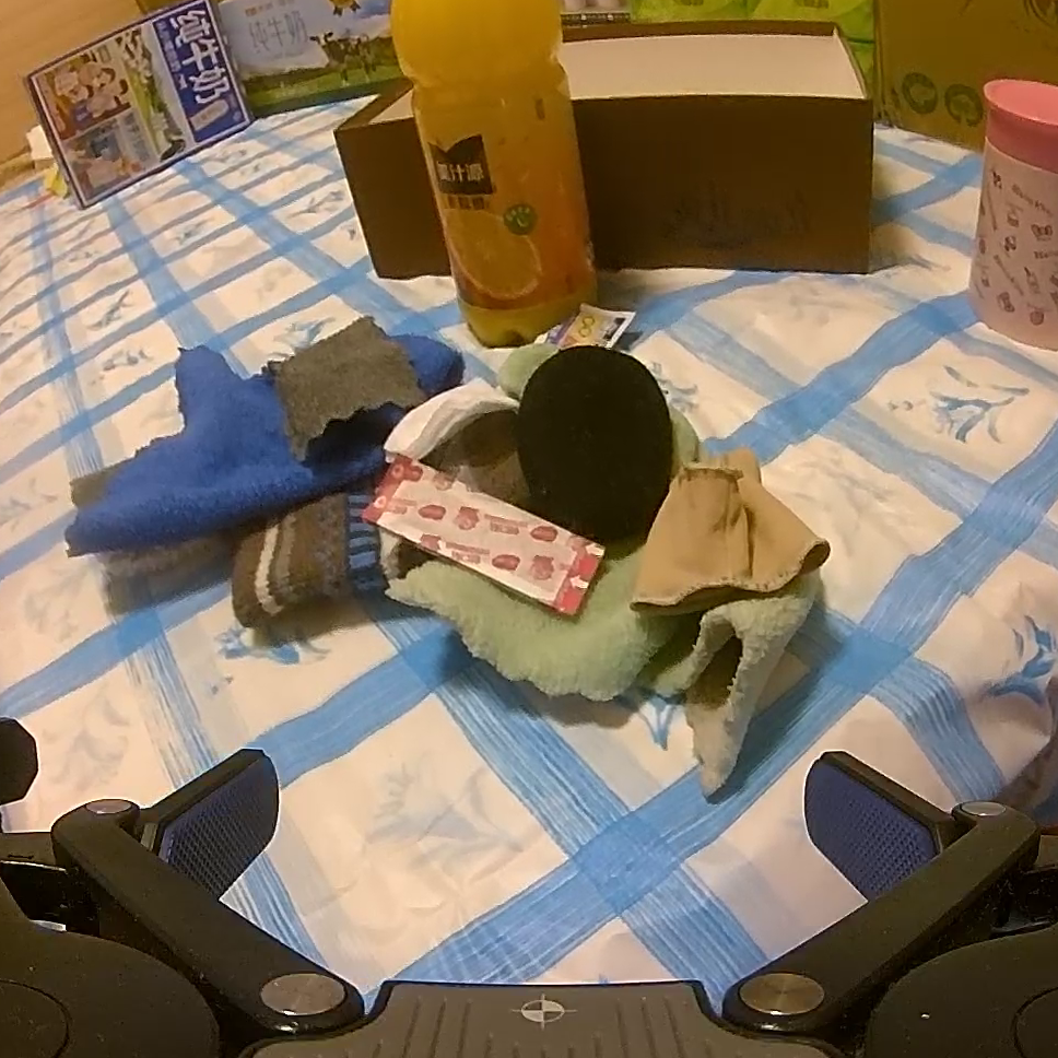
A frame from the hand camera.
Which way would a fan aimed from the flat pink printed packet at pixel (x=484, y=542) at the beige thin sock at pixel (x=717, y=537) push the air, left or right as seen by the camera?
right
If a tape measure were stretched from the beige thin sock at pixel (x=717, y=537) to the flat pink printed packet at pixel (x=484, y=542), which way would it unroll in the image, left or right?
left
